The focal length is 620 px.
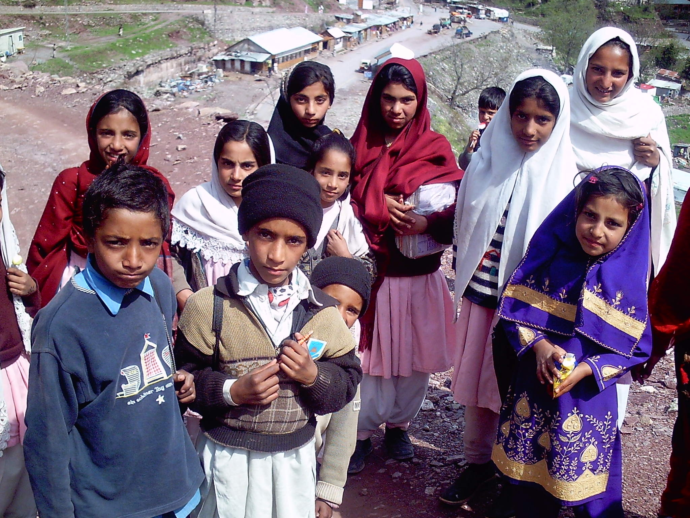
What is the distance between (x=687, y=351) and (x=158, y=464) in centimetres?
196

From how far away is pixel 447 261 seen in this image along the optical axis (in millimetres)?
6301

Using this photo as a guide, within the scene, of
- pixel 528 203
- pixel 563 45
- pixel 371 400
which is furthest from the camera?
pixel 563 45

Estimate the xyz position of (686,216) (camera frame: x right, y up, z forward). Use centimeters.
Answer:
(132, 16, 240)

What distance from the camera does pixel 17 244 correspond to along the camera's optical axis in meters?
2.37

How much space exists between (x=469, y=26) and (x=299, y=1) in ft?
45.1

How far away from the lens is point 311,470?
2.02m

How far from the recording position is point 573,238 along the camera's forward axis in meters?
2.34

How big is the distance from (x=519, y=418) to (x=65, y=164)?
958 cm

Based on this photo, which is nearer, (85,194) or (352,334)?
(85,194)

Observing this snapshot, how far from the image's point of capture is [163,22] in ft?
100

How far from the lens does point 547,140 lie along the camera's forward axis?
2.62 m

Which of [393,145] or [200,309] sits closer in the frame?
[200,309]

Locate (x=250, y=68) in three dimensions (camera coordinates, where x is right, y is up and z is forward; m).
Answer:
(-3.52, 7.08, 23.16)

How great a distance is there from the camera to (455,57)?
33906 mm

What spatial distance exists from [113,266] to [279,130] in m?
1.62

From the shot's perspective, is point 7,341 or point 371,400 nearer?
point 7,341

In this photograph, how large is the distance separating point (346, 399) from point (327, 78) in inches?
67.5

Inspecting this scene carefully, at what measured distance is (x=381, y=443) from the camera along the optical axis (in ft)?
11.3

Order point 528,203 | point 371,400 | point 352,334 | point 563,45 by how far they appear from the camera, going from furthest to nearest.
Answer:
point 563,45 > point 371,400 > point 528,203 > point 352,334

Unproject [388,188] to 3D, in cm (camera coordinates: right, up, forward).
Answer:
(20, 33, 289)

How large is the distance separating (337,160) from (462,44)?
3847cm

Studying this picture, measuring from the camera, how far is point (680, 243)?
7.97 feet
